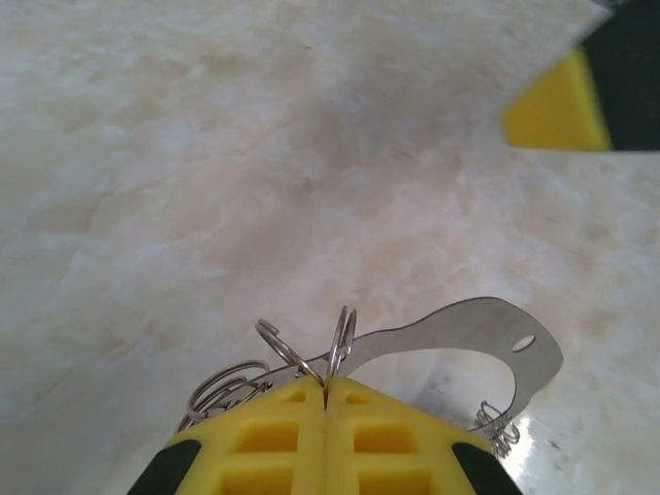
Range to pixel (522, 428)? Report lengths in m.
0.230
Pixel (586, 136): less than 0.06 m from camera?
no
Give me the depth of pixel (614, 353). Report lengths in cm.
25.6
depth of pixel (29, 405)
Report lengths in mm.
205
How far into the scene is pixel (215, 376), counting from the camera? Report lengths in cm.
22.2
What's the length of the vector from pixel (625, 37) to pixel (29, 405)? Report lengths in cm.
29.0
